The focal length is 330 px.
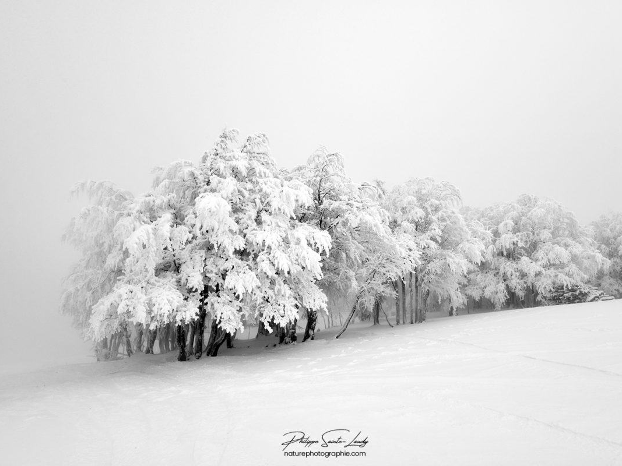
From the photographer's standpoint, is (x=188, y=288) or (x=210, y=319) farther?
(x=210, y=319)

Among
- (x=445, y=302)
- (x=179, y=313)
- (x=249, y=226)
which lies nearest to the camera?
(x=179, y=313)

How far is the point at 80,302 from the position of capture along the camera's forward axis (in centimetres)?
1247

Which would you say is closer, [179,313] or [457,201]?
[179,313]

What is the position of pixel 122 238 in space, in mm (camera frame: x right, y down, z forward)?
(-5550, 163, 9897)

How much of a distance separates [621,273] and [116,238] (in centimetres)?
4099

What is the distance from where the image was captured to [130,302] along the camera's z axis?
8.94 meters

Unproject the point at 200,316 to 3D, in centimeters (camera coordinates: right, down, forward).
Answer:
(-390, 296, 1183)

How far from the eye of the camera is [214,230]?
33.8ft

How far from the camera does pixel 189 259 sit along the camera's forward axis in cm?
1080

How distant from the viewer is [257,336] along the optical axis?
1917cm

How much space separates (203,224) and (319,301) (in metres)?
4.85

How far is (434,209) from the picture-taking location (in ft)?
65.2

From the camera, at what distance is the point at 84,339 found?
471 inches

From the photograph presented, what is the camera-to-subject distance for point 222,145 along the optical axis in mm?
12285

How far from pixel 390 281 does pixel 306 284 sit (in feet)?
28.6

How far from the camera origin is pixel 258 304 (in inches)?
428

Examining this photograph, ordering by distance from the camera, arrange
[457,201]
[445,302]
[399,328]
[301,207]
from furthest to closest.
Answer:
[445,302]
[457,201]
[399,328]
[301,207]

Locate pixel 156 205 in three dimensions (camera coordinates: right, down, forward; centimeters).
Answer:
(-492, -88, 1068)

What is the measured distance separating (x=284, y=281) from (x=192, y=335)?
4998mm

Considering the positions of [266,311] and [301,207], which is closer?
[266,311]

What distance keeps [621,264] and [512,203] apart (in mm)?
13592

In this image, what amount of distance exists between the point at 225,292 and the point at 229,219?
2552 millimetres
